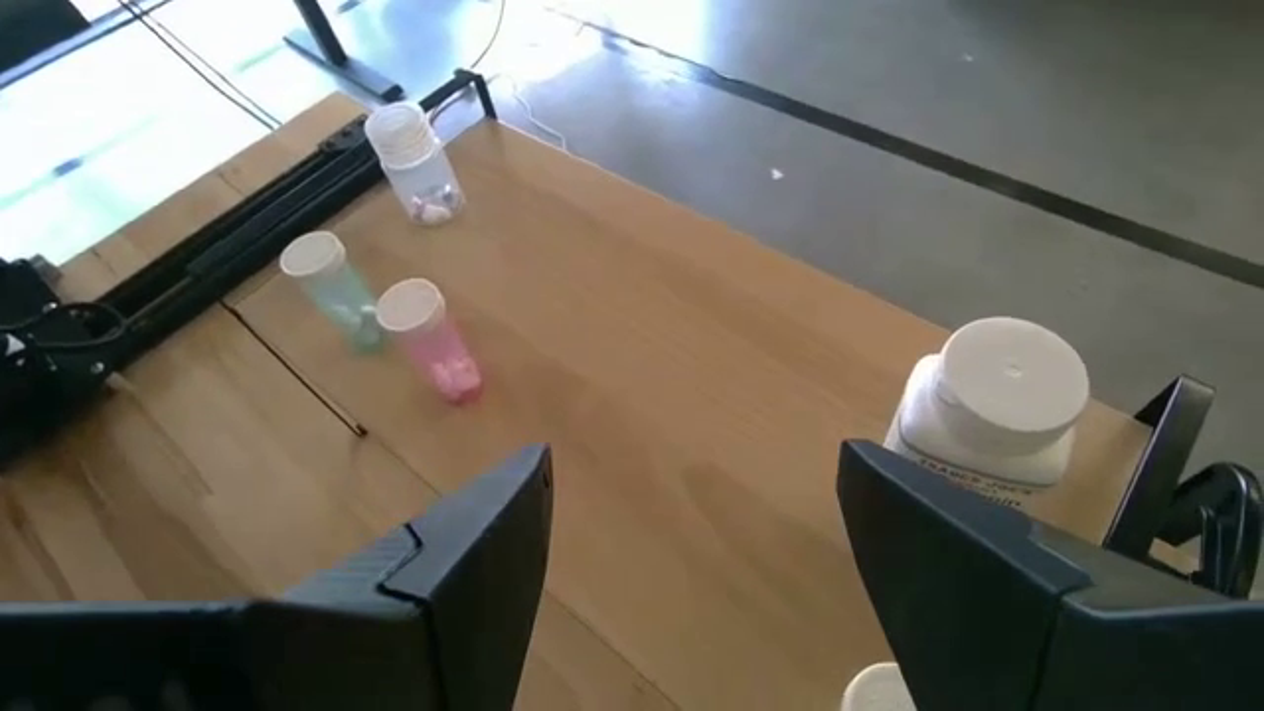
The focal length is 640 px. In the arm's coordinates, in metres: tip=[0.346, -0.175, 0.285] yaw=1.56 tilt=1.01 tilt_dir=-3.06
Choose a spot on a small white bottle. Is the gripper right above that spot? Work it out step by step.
Small white bottle: at (419, 170)
Where the gripper would land: (734, 653)
Gap right in the image ≈ -0.145 m
Gap up in the image ≈ 0.229 m
Image right, in the arm's axes = (cos(yaw), sin(yaw)) = (cos(1.56), sin(1.56)) = (0.011, 1.000)
Image up, in the arm's axes = (-sin(yaw), cos(yaw)) = (-1.000, 0.011)
Move = gap right × image right + gap up × image up = -0.145 × (0.011, 1.000) + 0.229 × (-1.000, 0.011) = (-0.231, -0.142) m
New position = tip + move = (0.346, -0.175) + (-0.231, -0.142) = (0.115, -0.317) m
Length of the move = √((-0.231)² + (-0.142)²) = 0.271 m
Lined up (within 0.02 m)? 0.271 ≥ 0.02, so no
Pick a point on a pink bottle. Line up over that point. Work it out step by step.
Pink bottle: at (415, 318)
Where the gripper would land: (734, 653)
Gap right in the image ≈ -0.113 m
Gap up in the image ≈ 0.110 m
Image right, in the arm's axes = (cos(yaw), sin(yaw)) = (cos(1.56), sin(1.56)) = (0.011, 1.000)
Image up, in the arm's axes = (-sin(yaw), cos(yaw)) = (-1.000, 0.011)
Move = gap right × image right + gap up × image up = -0.113 × (0.011, 1.000) + 0.110 × (-1.000, 0.011) = (-0.111, -0.112) m
New position = tip + move = (0.346, -0.175) + (-0.111, -0.112) = (0.235, -0.287) m
Length of the move = √((-0.111)² + (-0.112)²) = 0.158 m
Lined up to begin with (within 0.02 m)? 0.158 ≥ 0.02, so no
